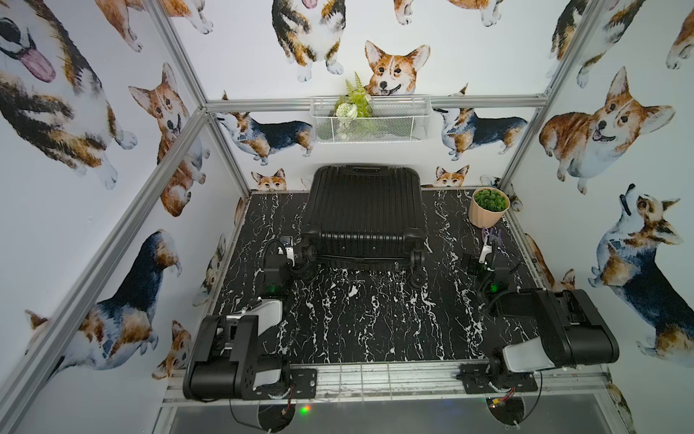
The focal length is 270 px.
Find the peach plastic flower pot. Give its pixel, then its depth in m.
(482, 218), 1.039 m
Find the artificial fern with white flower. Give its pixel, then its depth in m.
(347, 111), 0.844 m
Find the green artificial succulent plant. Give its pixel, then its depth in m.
(491, 200), 1.047 m
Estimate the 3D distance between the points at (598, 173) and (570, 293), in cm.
48.2
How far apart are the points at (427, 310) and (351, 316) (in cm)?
25.0
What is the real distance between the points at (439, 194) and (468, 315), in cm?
54.9
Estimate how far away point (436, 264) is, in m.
1.00
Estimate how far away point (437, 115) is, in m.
1.01
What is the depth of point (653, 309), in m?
0.64
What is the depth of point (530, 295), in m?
0.52
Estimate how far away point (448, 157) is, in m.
1.16
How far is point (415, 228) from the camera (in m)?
0.84
